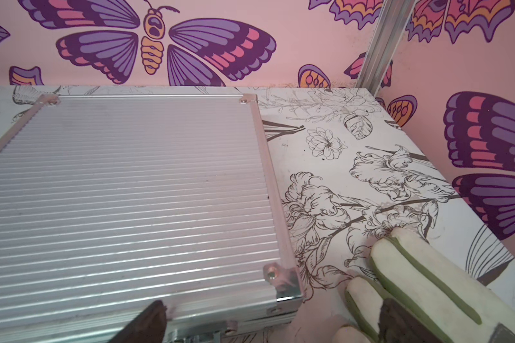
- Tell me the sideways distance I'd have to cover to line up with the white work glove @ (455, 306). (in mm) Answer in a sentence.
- The left-right offset of the white work glove @ (455, 306) with respect to the end effector is 142 mm to the right.
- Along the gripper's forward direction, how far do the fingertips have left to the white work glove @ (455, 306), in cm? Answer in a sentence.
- The along-axis distance from the fingertips to the white work glove @ (455, 306) works out to 5.2 cm.
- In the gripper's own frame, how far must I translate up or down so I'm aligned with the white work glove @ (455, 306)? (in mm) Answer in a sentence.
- In gripper coordinates, the vertical correction needed to align with the white work glove @ (455, 306) is 64 mm down.
